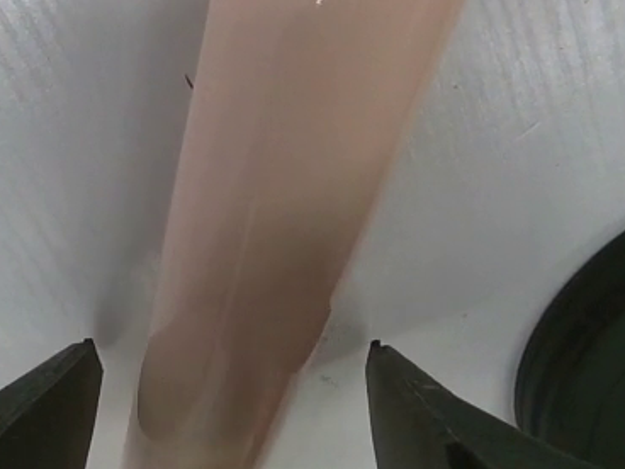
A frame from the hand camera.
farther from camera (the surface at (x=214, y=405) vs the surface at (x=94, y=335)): The surface at (x=94, y=335).
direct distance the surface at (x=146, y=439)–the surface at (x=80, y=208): 5.1 cm.
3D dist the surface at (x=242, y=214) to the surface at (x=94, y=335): 6.4 cm.
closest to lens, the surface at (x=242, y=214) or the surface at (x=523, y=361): The surface at (x=242, y=214).
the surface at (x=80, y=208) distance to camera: 13.4 cm.
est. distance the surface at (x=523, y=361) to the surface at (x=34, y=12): 13.1 cm.
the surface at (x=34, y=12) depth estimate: 11.5 cm.
